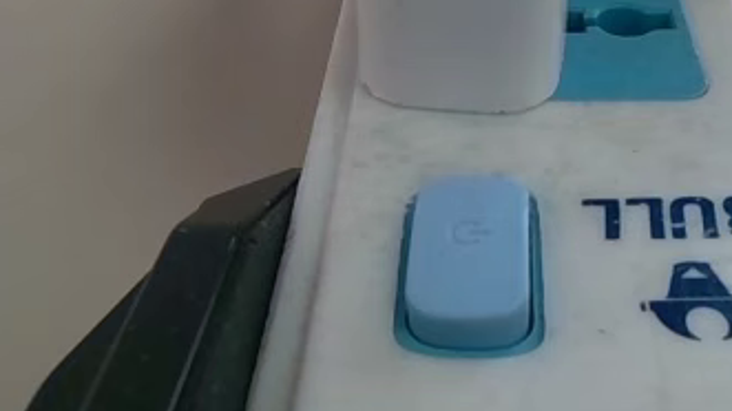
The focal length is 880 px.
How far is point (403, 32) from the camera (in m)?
0.097
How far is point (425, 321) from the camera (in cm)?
7.6
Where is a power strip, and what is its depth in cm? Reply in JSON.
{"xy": [651, 334], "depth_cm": 7.7}
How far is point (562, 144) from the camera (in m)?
0.098
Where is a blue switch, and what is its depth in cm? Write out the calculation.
Position in the image: (469, 268)
Opposite edges: (401, 265), (534, 265)
Apparent size = 534 - 401 = 133 px
True size ≈ 1.2 cm
Distance = focal length * true size / apparent size = 880 * 1.2 / 133 = 7.9 cm
